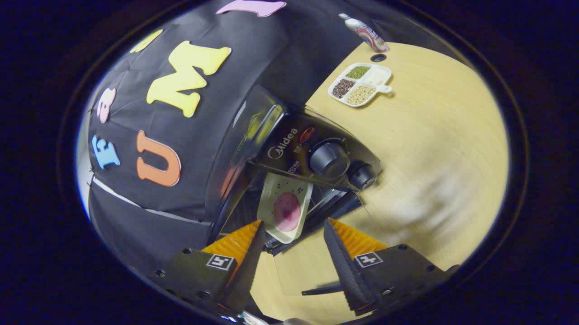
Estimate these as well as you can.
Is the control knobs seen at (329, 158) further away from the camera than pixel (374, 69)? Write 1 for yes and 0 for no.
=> 0
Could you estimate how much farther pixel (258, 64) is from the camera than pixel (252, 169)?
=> 27.0 cm
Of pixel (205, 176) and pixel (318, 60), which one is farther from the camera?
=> pixel (205, 176)
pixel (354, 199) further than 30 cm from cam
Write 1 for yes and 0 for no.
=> 0
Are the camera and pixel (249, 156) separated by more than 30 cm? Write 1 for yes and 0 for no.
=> 0
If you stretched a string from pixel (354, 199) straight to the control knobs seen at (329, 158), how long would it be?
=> 12.6 cm
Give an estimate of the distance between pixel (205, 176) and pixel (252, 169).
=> 68.7 cm
